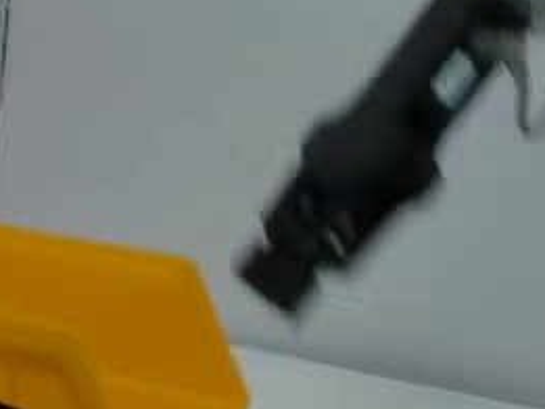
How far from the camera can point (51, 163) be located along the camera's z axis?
908 mm

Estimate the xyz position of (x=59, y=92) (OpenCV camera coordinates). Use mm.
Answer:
(-152, -80, 899)

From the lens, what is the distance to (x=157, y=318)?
1.905ft

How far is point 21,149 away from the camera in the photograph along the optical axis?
0.911 meters

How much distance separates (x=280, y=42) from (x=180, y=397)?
0.345 meters

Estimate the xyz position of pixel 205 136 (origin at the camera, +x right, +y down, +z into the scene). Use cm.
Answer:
(-4.6, -4.7, 88.0)

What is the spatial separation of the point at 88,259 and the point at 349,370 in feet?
1.106

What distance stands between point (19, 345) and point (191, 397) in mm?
140

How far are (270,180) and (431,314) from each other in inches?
5.45

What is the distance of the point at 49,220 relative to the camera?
3.003ft

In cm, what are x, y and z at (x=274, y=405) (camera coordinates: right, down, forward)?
(0.1, 12.1, 77.2)

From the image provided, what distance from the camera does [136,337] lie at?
22.98 inches

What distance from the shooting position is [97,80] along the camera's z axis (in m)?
0.890

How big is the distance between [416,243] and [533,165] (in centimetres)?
9.0

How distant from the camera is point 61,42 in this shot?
2.927 feet

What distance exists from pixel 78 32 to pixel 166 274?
0.358 metres

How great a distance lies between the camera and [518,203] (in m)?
0.842

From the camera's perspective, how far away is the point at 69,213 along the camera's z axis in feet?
2.989
